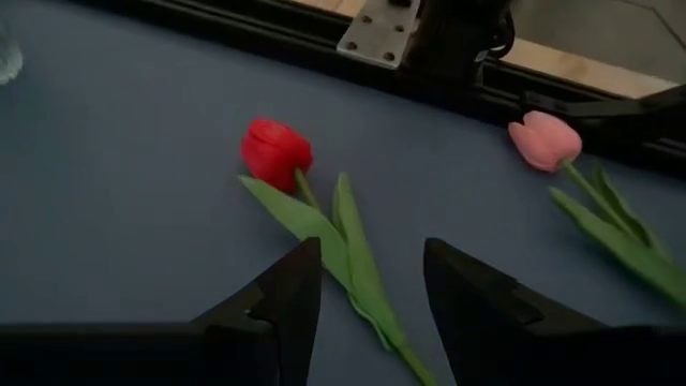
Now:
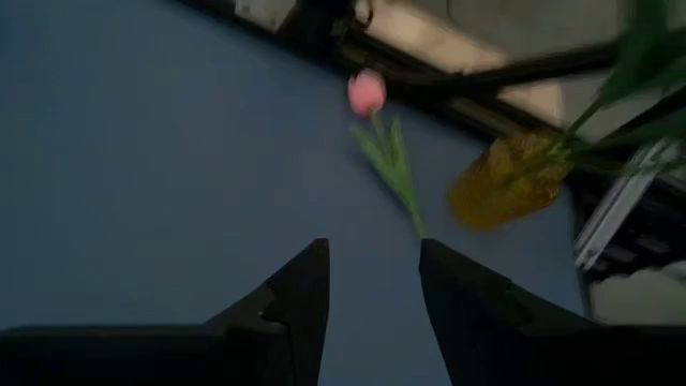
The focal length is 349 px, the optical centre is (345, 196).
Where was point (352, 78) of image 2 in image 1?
[514, 122]
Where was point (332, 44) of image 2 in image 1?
[476, 78]
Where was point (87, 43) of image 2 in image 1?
[148, 112]
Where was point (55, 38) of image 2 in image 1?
[107, 110]
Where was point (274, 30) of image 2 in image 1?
[394, 65]
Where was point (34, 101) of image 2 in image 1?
[68, 202]
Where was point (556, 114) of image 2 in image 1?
out of view
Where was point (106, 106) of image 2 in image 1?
[174, 198]
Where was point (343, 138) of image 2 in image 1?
[532, 209]
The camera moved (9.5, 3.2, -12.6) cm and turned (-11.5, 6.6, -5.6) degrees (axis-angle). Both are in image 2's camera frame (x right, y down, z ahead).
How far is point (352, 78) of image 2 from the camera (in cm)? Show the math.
In image 1: (514, 122)
Lens distortion: small
Without the rotation = (514, 122) rotated by (11.5, -6.6, 5.6) degrees = (485, 66)
Shift in x = 485 − 352 = 133 px
Pixels from centre = 485 − 345 = 140 px
Depth = (focal length × move right − pixels from centre × move ahead) ÷ shift = (349 × 9.5 − 140 × (-12.6)) ÷ 133 = (3315.5 − (-1764)) ÷ 133 = 5079.5 ÷ 133 = 38.2 cm
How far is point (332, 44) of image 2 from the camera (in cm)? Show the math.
In image 1: (476, 78)
Lens distortion: small
Without the rotation = (476, 78) rotated by (11.5, -6.6, 5.6) degrees = (456, 12)
Shift in x = 456 − 332 = 124 px
Pixels from centre = 456 − 345 = 111 px
Depth = (focal length × move right − pixels from centre × move ahead) ÷ shift = (349 × 9.5 − 111 × (-12.6)) ÷ 124 = (3315.5 − (-1398.6)) ÷ 124 = 4714.1 ÷ 124 = 38.0 cm
